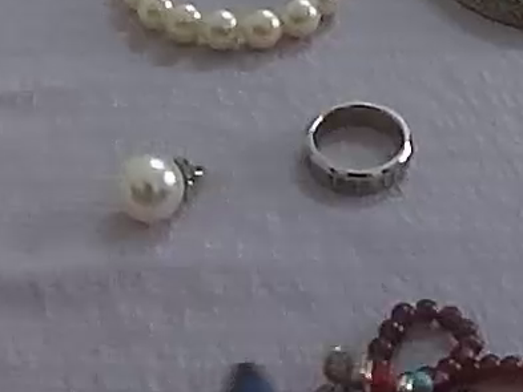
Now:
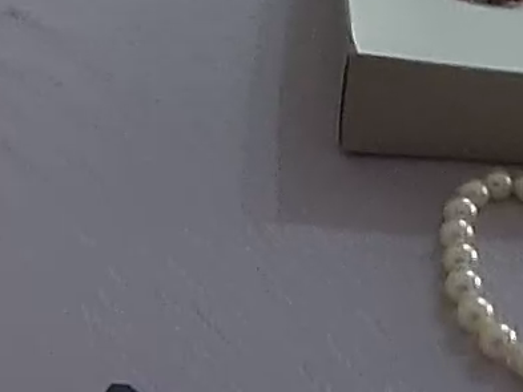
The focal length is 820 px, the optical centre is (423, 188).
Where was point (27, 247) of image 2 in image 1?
out of view
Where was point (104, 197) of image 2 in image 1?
out of view
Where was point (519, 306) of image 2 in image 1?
out of view
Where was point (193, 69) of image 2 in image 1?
out of view
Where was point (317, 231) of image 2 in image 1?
out of view
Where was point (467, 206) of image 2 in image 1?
out of view
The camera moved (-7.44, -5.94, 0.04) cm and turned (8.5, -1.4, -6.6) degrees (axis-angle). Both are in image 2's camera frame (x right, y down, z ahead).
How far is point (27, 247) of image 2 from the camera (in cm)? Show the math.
In image 1: out of view, so can't triangulate
Depth ≈ 19.9 cm
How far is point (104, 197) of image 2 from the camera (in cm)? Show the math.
In image 1: out of view, so can't triangulate
Depth ≈ 21.8 cm
